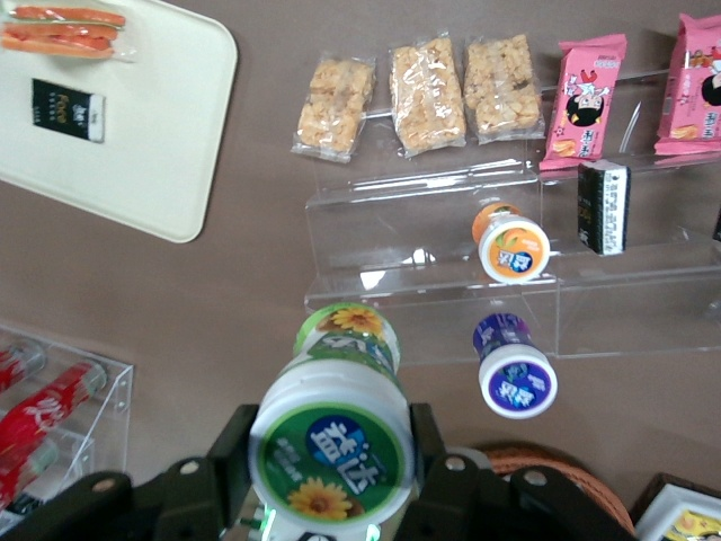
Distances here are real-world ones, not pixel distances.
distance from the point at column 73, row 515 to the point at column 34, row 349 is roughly 69.8cm
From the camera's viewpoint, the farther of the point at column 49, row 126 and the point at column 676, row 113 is the point at column 49, row 126.
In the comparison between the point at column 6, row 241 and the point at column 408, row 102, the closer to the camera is the point at column 408, row 102.
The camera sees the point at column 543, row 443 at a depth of 59.9cm.
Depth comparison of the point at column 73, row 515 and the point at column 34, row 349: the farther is the point at column 34, row 349.
